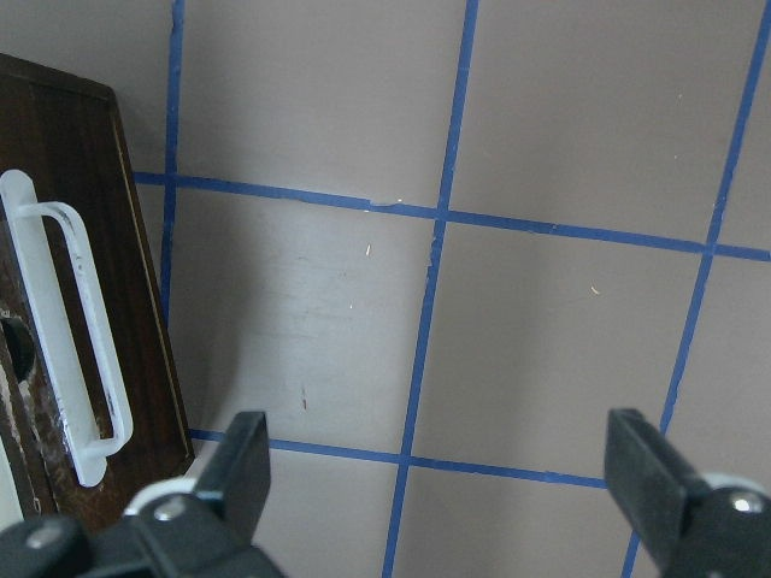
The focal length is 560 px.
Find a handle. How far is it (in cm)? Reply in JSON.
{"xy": [68, 387], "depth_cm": 35.4}
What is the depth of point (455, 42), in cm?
46.0
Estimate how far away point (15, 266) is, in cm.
32.9
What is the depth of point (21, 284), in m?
0.332
